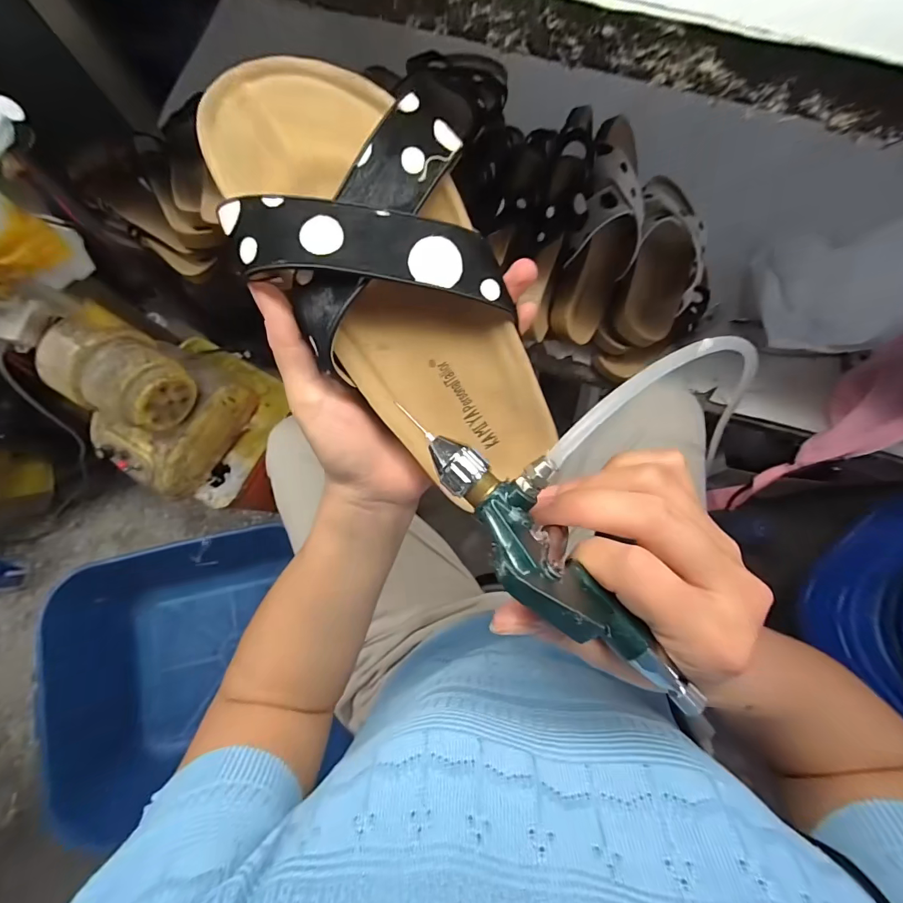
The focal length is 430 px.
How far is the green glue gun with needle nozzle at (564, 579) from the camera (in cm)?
15.8
